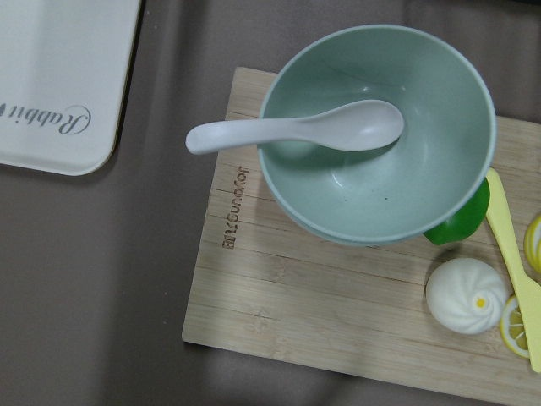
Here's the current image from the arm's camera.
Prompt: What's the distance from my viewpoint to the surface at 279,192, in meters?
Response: ~0.239 meters

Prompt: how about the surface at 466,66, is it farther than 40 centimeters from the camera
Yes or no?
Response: no

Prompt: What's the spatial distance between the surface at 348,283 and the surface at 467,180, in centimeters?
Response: ~14.6 centimeters

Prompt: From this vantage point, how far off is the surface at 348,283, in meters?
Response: ~0.333 meters

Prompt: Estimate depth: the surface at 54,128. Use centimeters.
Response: ~34.9 centimeters

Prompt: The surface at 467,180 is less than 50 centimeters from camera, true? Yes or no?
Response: yes

